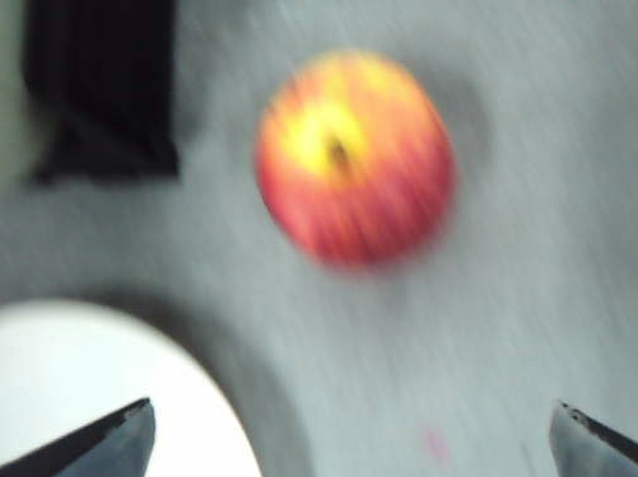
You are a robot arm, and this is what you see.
* **L/R offset from the gripper to the apple:** 3 mm to the left
* **required vertical end effector shift to the apple, wrist frame:** 48 mm up
* **TCP approach offset of the apple:** 84 mm
